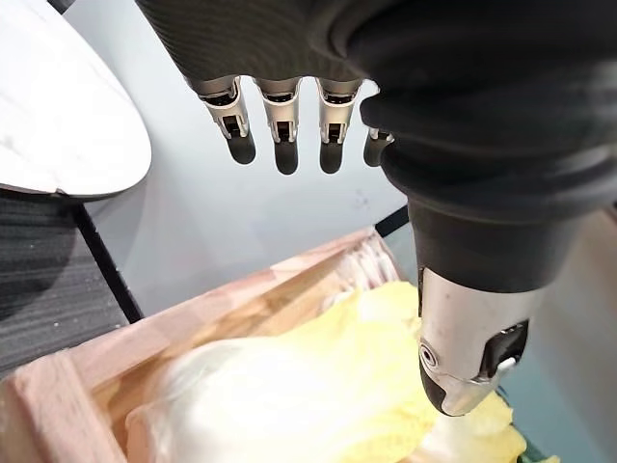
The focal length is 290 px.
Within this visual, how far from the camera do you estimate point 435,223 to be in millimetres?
74

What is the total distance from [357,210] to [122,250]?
27.37 inches

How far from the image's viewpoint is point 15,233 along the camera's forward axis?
72.0 cm

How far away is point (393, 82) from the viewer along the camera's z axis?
59mm

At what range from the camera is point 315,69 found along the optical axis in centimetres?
8.3

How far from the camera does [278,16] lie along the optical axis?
64mm

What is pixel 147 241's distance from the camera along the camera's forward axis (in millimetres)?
832

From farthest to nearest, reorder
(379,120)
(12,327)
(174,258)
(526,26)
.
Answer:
(174,258) > (12,327) > (379,120) > (526,26)

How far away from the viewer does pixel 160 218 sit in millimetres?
815

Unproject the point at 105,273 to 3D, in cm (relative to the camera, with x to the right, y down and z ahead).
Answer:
(-62.9, 9.8, 87.1)

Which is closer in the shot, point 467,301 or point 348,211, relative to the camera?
point 467,301

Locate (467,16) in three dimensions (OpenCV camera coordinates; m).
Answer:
(0.023, -0.034, 0.044)

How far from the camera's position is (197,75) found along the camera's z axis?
0.092 m

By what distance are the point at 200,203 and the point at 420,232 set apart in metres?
0.786

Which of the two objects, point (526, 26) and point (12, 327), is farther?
point (12, 327)

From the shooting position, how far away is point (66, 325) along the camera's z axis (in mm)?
701

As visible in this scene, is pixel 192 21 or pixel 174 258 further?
pixel 174 258

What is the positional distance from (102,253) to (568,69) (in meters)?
1.070

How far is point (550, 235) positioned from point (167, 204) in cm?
88.1

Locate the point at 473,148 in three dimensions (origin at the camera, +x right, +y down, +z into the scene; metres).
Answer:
(0.029, -0.017, 0.054)

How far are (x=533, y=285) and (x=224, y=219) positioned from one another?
758 millimetres

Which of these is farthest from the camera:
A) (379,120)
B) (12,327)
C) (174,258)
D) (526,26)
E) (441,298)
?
(174,258)

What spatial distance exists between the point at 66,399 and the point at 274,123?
0.171 meters
